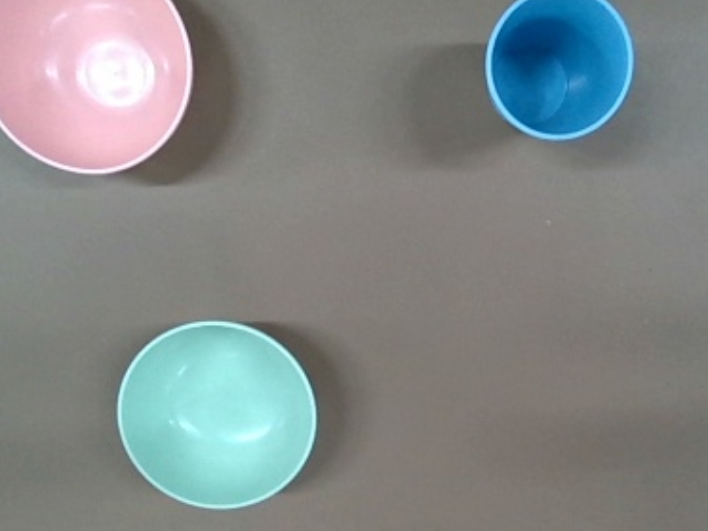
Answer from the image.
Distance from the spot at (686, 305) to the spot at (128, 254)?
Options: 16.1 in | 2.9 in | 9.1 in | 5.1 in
16.1 in
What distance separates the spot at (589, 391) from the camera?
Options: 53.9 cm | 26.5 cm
53.9 cm
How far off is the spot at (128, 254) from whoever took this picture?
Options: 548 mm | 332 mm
548 mm
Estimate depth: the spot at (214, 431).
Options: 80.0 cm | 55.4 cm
55.4 cm
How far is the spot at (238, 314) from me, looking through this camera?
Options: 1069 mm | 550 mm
550 mm
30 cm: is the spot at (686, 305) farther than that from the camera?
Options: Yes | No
Yes
